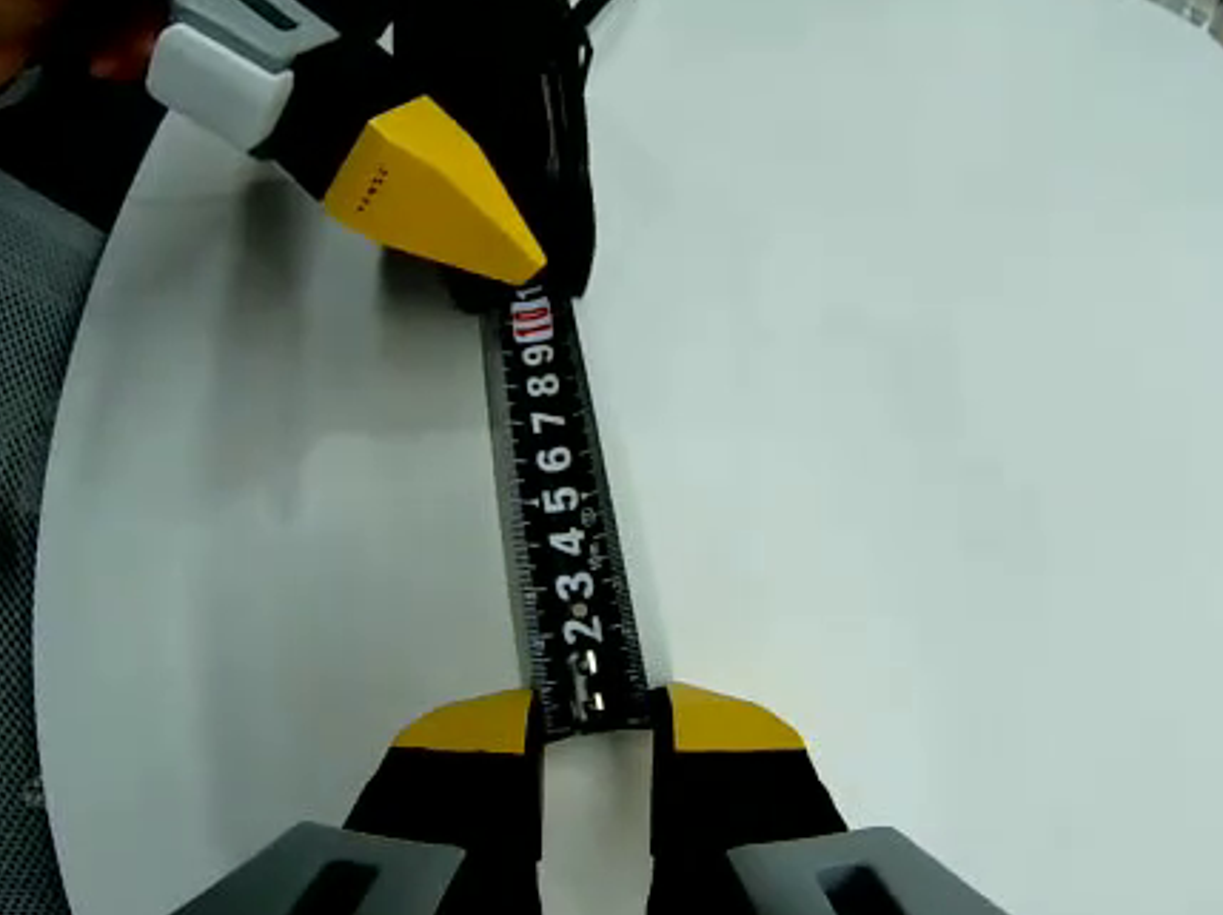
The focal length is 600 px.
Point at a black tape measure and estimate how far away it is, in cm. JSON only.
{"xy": [565, 554], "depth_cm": 12.1}
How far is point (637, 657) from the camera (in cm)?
11.1
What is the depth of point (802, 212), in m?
0.176
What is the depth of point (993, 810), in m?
0.100
